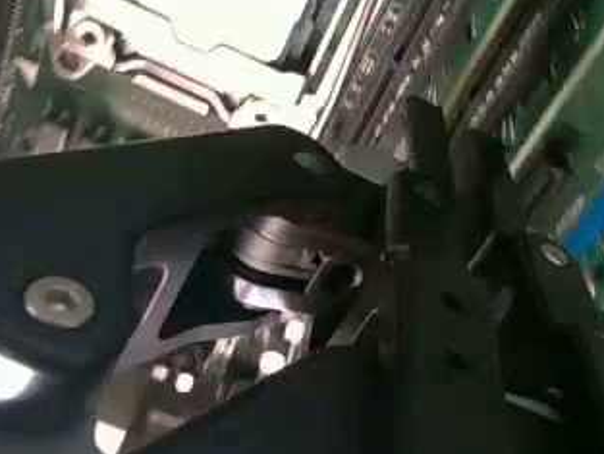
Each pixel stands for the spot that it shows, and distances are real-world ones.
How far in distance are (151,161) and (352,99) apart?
10.1cm

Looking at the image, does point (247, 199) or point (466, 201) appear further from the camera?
point (466, 201)

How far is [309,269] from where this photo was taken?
11.6cm

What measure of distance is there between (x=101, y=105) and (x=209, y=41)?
0.04 meters

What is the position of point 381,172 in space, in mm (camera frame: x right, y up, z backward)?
(14, 10, -136)

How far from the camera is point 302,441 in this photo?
7.7cm

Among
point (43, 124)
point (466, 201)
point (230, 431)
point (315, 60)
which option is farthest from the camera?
point (43, 124)

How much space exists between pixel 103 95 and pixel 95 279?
0.453ft

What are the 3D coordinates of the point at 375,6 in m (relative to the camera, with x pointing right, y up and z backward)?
(0.017, 0.052, -0.179)

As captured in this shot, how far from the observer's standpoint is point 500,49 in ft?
0.59

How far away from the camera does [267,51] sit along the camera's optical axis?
0.611ft

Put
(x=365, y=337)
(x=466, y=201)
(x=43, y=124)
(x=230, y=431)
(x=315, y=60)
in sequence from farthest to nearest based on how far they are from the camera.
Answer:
(x=43, y=124)
(x=315, y=60)
(x=466, y=201)
(x=365, y=337)
(x=230, y=431)

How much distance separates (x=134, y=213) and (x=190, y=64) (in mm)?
109

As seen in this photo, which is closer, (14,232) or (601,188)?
(14,232)

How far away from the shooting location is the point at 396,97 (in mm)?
192

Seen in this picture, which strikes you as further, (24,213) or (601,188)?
(601,188)

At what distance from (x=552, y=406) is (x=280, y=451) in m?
0.04

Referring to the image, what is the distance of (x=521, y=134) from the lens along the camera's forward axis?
190 mm

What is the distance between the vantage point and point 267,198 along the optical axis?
0.11 meters

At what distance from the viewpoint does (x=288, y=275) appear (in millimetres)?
115

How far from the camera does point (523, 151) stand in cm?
19.1

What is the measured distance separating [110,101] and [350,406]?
0.15m

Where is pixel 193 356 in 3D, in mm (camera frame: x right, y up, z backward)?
(-34, -41, -254)
